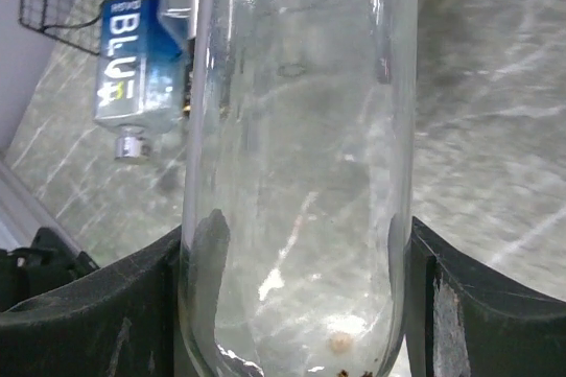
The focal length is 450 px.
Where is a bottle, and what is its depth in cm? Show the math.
Location: (301, 146)
Endpoints: (187, 161), (411, 174)
Span in pixels = √((411 - 187)² + (174 - 161)²) = 224 px
Physical span ≈ 5.8 cm
Depth = focal length · physical span / span in pixels = 450 · 5.8 / 224 = 11.7 cm
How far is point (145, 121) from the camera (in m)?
0.455
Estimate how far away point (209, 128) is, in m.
0.114
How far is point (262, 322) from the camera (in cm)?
10.7
